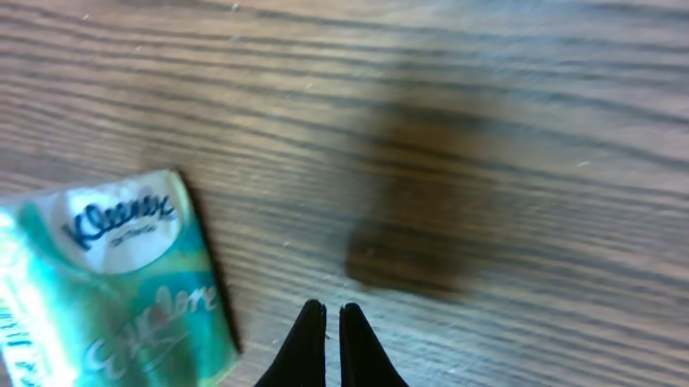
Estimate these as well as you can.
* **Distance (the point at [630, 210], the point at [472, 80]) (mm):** 52
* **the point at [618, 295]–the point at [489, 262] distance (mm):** 33
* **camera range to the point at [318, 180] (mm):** 108
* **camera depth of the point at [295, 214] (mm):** 113
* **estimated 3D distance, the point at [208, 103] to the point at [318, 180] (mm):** 44
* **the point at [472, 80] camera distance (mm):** 92
